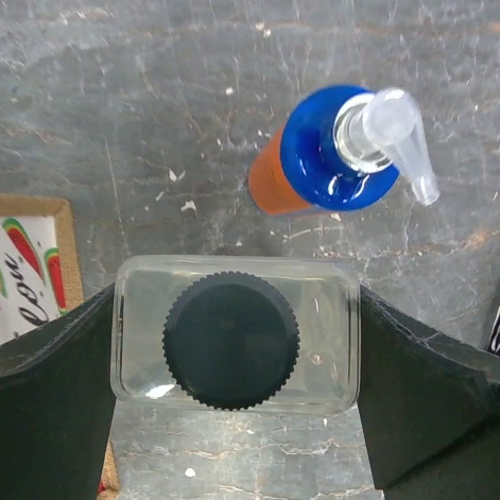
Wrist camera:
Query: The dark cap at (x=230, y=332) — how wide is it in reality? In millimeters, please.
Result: 35 millimeters
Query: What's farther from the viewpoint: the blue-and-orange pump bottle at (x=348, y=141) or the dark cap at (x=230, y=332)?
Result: the blue-and-orange pump bottle
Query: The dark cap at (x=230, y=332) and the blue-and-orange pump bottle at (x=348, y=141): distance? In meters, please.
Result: 0.086 meters
